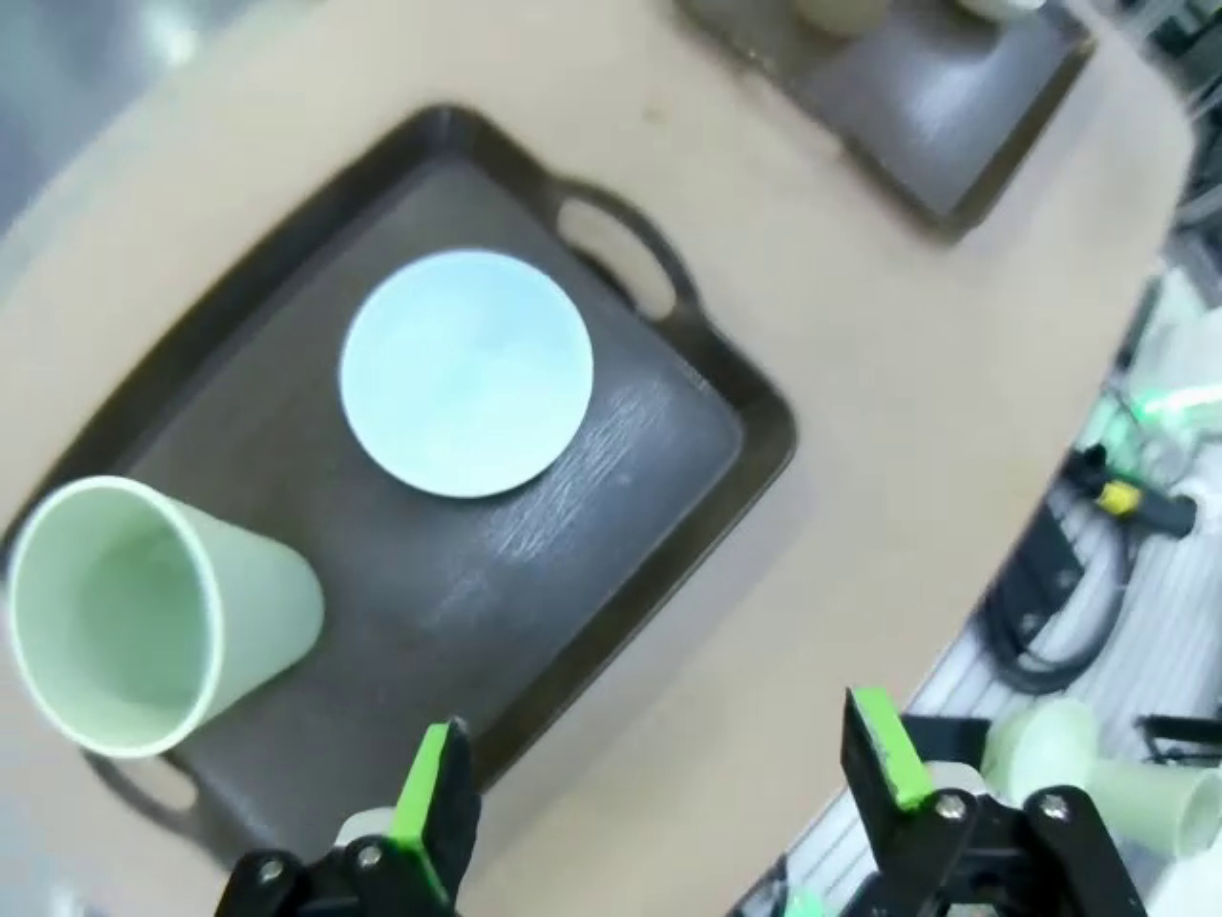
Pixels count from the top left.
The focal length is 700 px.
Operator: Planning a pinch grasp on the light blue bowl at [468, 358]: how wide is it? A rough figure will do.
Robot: 11 centimeters.
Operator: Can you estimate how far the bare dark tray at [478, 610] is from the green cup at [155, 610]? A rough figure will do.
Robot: 16 centimeters.
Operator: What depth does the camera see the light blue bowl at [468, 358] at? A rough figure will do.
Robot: 31 centimeters.
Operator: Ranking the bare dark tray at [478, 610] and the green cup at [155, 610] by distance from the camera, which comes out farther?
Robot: The bare dark tray.
